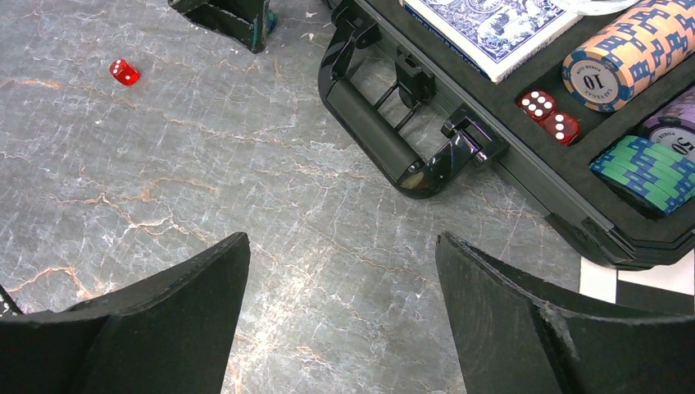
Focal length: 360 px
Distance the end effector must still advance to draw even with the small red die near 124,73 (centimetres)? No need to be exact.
22cm
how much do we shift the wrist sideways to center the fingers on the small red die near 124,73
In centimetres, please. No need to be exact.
21cm left
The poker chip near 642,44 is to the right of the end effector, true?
Yes
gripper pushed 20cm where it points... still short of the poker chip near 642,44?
No
